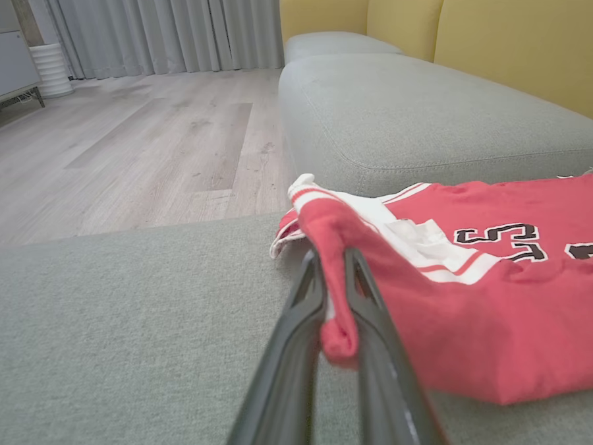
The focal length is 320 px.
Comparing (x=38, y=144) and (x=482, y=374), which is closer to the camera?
(x=482, y=374)

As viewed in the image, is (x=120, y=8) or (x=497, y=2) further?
(x=120, y=8)

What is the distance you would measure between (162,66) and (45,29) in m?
0.928

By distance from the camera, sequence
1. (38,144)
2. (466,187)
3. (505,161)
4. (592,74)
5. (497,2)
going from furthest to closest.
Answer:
1. (38,144)
2. (497,2)
3. (592,74)
4. (505,161)
5. (466,187)

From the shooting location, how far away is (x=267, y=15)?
9.988 ft

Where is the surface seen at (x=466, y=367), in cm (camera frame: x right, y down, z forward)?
(6.9, 5.9, 12.2)

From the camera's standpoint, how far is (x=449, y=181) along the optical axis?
0.458m

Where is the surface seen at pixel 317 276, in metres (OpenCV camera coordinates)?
(0.006, 0.015, 0.087)

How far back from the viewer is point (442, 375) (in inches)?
4.66

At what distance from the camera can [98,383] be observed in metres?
0.167

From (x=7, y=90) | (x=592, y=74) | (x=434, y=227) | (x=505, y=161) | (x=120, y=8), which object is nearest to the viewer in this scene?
(x=434, y=227)

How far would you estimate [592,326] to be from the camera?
0.476ft

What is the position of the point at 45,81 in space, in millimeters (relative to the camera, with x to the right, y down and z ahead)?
(-1834, -1034, 2513)

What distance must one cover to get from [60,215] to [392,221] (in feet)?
3.882

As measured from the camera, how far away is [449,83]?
2.413 ft

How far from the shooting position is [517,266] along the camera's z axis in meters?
0.182

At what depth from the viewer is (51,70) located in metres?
2.527

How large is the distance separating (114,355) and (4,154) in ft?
6.373

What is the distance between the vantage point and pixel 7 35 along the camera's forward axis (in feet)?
6.735

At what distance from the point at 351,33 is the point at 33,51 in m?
2.218

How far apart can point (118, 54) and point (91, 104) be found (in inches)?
44.96

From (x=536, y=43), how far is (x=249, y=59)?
9.594 ft

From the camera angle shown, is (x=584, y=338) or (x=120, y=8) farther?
(x=120, y=8)
